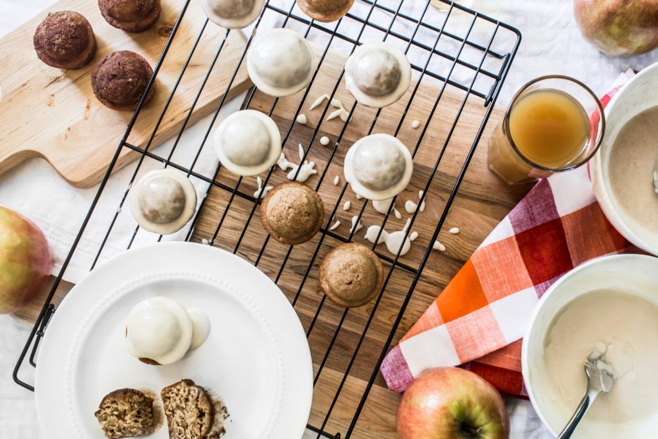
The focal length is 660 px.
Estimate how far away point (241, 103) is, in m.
0.521
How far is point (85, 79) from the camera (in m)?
0.525
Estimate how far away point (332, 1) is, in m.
0.465
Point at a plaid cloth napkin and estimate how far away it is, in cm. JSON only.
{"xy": [509, 282], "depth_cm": 49.6}
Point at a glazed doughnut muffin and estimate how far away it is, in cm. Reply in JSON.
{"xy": [378, 74], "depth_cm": 45.1}
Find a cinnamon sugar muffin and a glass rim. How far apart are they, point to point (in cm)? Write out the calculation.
Cinnamon sugar muffin: pixel (351, 275), depth ≈ 45.7 cm
Glass rim: pixel (529, 160), depth ≈ 45.8 cm
Gap in the image plane ≈ 14.6 cm
Depth gap = 45.8 − 45.7 = 0.1 cm
Straight-line distance = √(gap in the image plane² + depth gap²) = √(14.6² + 0.1²) = 14.6 cm
